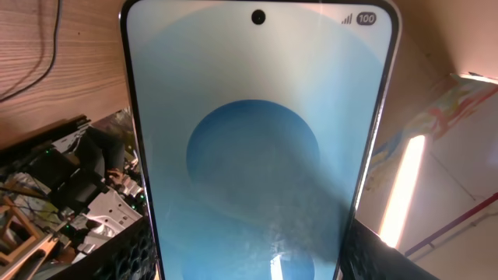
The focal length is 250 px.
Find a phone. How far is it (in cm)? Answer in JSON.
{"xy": [258, 74], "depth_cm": 6.9}
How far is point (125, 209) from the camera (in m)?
0.493
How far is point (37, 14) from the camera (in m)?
0.283
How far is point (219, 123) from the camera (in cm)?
7.4
